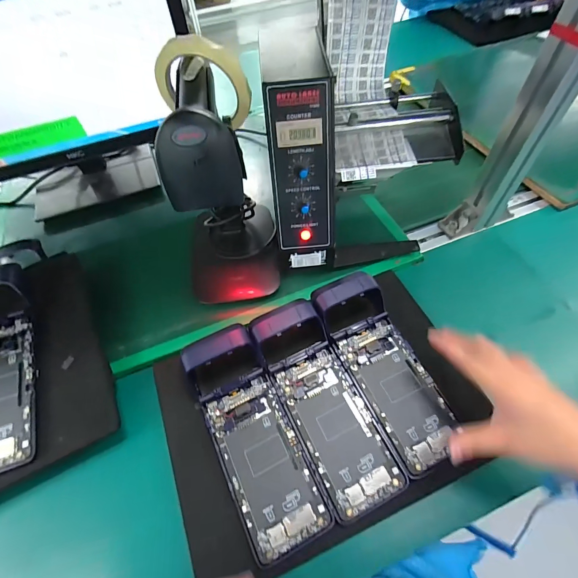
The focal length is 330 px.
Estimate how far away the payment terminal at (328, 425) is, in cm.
34.8
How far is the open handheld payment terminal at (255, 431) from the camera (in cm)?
33.5
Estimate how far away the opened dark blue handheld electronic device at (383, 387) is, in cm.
36.4
